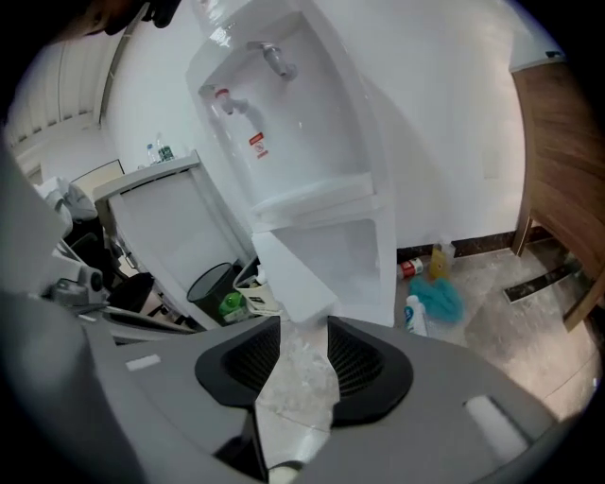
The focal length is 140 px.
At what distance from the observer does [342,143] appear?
0.181 m

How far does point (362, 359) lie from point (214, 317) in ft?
2.214

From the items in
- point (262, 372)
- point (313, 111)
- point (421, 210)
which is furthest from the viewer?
point (421, 210)

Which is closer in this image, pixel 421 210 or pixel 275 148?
pixel 275 148

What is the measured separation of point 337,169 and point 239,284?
0.495 metres

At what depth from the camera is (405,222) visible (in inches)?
17.40

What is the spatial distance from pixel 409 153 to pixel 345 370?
51.6cm

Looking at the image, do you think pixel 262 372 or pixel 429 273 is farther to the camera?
pixel 429 273

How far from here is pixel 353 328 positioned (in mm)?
82

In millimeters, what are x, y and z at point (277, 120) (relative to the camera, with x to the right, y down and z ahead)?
(-43, -202, 191)

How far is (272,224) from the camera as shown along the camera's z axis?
278mm

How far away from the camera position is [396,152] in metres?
0.336

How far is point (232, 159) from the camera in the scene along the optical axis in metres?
0.242

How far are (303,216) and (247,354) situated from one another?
0.687 feet

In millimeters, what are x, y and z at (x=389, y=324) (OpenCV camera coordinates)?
(248, 235, 342)

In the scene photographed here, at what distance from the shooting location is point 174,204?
48.6 centimetres

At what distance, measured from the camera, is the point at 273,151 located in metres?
0.224

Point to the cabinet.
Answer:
(354, 266)
